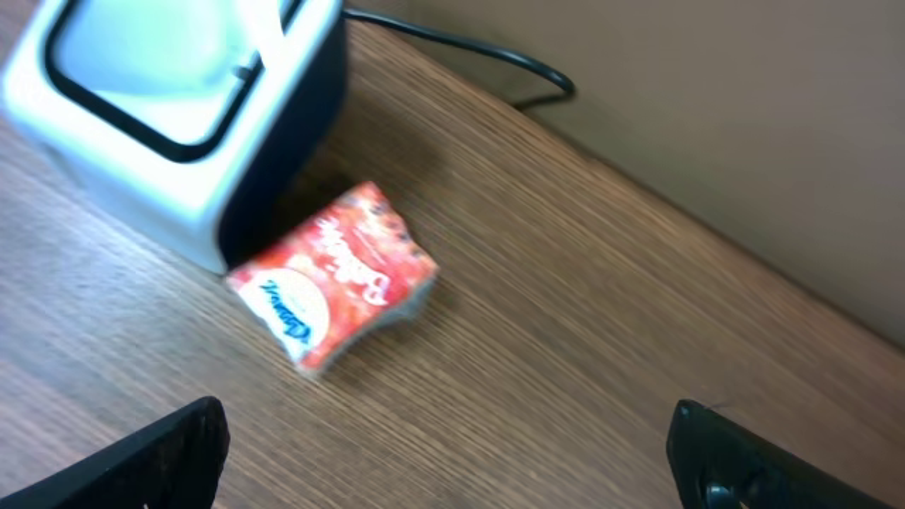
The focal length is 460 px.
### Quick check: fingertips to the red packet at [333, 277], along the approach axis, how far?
0.085 m.

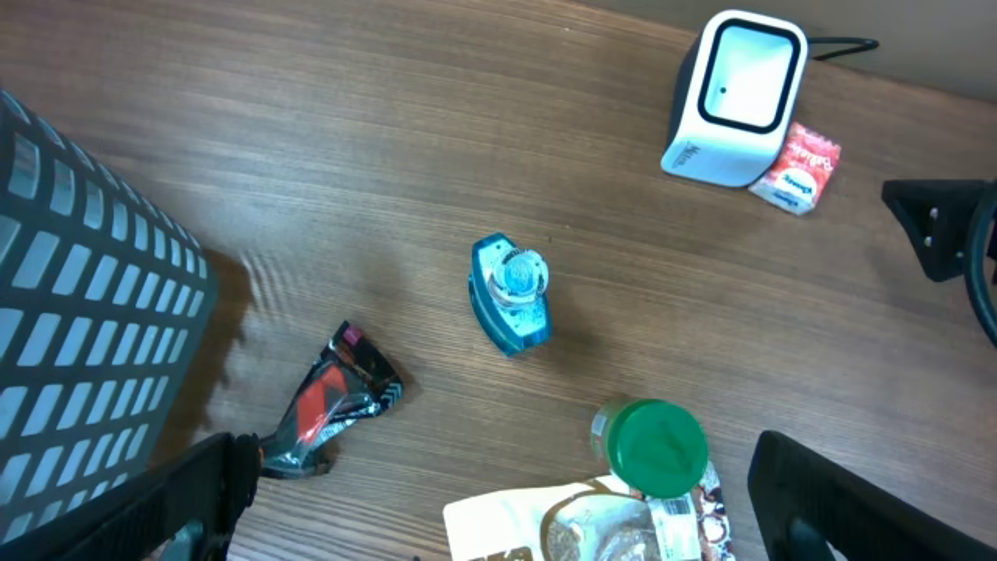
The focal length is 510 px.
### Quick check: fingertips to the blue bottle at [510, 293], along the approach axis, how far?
0.171 m.

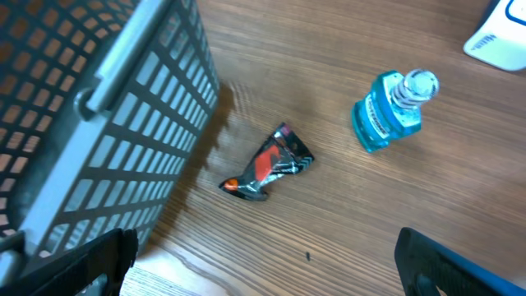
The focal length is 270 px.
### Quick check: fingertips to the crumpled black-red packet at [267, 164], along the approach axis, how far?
0.271 m.

